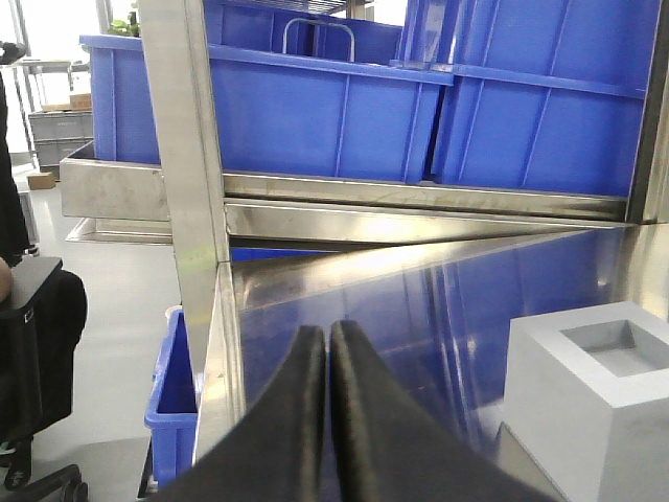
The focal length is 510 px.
Need depth of pixel (366, 230) from the camera. Give it in centimetres. Format: JSON
=> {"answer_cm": 67.2}
Who is nearer to the camera, pixel (379, 352) or pixel (452, 421)? Format: JSON
=> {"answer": "pixel (452, 421)"}
Please identify which of pixel (394, 76) and pixel (525, 475) is nearest the camera. Format: JSON
=> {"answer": "pixel (525, 475)"}
